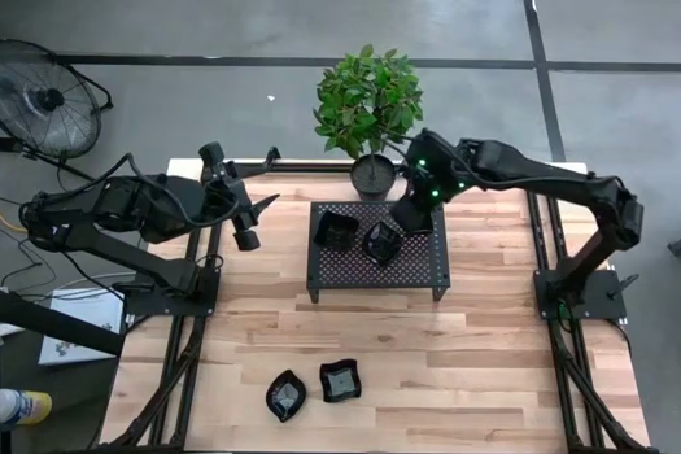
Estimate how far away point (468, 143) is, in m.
0.717
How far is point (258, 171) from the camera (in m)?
0.698
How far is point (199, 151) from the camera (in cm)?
66.0
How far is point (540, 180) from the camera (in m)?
0.659
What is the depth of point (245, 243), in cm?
66.6
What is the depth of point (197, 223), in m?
0.625
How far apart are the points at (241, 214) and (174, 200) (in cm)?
15.1
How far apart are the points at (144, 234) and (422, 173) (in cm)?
48.1
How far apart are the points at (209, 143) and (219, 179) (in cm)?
7.8
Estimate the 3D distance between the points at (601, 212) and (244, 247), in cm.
57.6
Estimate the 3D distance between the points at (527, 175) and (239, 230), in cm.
47.6
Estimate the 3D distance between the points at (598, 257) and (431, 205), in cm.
33.4
